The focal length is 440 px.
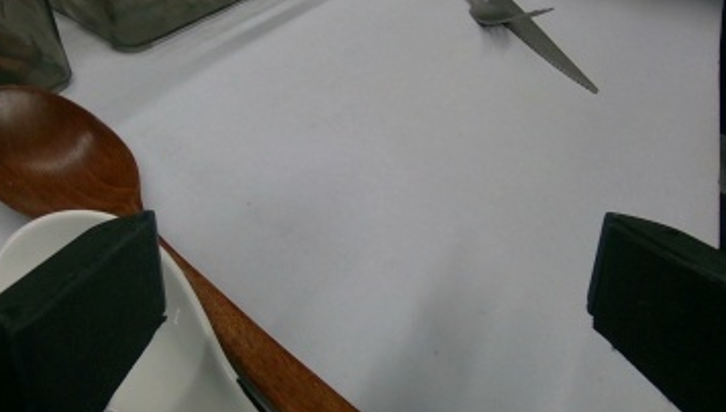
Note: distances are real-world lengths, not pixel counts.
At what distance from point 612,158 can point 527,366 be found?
130 millimetres

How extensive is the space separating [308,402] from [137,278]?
6.3 cm

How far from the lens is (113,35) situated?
19.3cm

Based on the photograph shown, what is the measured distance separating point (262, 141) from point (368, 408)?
110 millimetres

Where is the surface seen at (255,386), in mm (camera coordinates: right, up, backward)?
(-28, -47, -115)

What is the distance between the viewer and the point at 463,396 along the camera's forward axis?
134mm

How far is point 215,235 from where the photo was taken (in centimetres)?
15.0

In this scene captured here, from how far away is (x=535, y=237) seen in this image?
181 millimetres

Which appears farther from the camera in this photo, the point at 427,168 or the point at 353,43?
the point at 353,43

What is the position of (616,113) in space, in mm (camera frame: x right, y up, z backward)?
(140, 51, -251)

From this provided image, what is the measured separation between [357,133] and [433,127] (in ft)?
0.125

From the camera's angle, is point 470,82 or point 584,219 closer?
point 584,219

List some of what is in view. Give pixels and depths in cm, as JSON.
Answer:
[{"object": "wooden spoon", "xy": [45, 153], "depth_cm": 13.9}, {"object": "white spoon", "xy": [180, 359], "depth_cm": 11.4}]

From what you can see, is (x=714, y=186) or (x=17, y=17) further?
(x=714, y=186)

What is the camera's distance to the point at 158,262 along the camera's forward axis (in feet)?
0.258

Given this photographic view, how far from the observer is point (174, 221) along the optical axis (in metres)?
0.150

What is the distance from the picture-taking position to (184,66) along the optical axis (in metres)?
0.202

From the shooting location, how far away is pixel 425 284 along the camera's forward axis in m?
0.156
